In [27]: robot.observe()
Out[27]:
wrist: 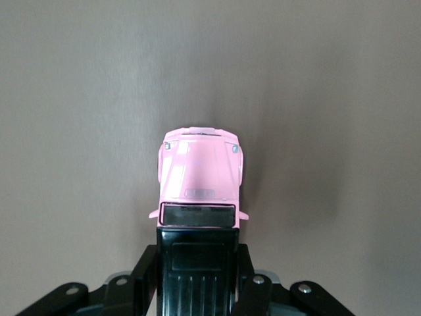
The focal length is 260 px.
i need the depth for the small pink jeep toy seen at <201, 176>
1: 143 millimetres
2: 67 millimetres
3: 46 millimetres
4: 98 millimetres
1
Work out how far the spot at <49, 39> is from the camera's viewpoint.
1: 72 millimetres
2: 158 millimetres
2
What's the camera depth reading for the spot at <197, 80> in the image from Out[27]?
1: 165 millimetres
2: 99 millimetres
1
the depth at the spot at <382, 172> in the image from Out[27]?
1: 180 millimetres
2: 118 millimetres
1
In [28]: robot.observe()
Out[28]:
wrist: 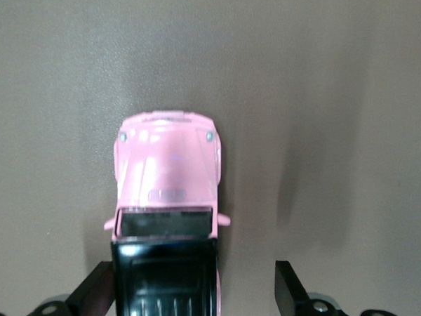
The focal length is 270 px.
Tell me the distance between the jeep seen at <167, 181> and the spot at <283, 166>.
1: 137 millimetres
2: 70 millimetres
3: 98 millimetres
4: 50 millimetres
2
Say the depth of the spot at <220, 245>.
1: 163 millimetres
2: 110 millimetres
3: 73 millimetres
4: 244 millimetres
1
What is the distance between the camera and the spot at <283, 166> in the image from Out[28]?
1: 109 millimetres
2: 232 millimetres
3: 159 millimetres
3
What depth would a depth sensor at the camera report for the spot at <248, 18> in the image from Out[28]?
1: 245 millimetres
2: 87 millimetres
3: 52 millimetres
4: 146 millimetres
4
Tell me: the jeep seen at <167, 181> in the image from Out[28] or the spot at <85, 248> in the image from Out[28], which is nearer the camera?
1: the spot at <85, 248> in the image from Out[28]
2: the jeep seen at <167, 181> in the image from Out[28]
2
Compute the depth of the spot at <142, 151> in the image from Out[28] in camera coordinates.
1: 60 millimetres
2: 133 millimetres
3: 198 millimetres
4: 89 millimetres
2
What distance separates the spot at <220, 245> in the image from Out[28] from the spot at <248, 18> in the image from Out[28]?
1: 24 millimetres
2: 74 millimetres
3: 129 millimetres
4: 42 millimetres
3
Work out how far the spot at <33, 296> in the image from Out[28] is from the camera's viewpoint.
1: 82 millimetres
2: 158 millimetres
2
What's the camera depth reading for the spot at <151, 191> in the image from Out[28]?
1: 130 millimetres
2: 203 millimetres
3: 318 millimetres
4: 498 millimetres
1
